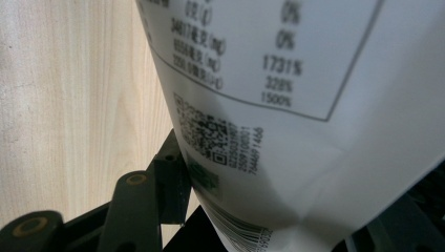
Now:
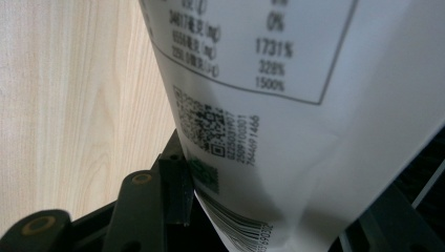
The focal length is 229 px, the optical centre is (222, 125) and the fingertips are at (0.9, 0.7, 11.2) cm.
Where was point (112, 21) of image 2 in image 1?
[127, 30]
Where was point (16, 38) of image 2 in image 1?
[38, 55]
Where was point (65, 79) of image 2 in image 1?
[87, 91]
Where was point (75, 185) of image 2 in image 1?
[103, 194]
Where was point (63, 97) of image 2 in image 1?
[86, 109]
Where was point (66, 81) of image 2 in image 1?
[88, 93]
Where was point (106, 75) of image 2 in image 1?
[125, 84]
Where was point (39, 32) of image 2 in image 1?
[59, 47]
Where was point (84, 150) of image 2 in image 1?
[109, 160]
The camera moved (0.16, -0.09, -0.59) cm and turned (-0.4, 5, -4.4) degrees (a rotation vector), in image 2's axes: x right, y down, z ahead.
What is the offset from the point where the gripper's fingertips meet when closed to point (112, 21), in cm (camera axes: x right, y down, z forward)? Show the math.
Same point in image 1: (127, 30)
Lens distortion: small
Without the rotation = (127, 30) rotated by (0.4, -5, 4.4) degrees = (110, 16)
Shift in y = 16 - 21 = -5 px, too small to triangulate
Estimated depth ~ 18.8 cm
Right of the camera = (x - centre x) * depth / focal length = (112 - 222) * 18.8 / 229 = -9.0 cm
Down from the camera = (y - centre y) * depth / focal length = (21 - 125) * 18.8 / 229 = -8.5 cm
From the fingertips = (right, down, depth) - fingertips = (-9.0, -8.5, 18.8) - (0.9, 0.7, 11.2) = (-9.9, -9.2, 7.6) cm
Between the fingers? no
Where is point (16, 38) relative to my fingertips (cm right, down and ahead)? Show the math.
Same point in image 1: (38, 55)
Lens distortion: small
Without the rotation = (38, 55) rotated by (0.4, -5, 4.4) degrees = (9, 32)
Shift in x = 9 - 16 = -7 px, too small to triangulate
Estimated depth ~ 13.1 cm
Right of the camera = (x - centre x) * depth / focal length = (16 - 222) * 13.1 / 229 = -11.8 cm
Down from the camera = (y - centre y) * depth / focal length = (38 - 125) * 13.1 / 229 = -5.0 cm
From the fingertips = (right, down, depth) - fingertips = (-11.8, -5.0, 13.1) - (0.9, 0.7, 11.2) = (-12.7, -5.7, 1.9) cm
Between the fingers? no
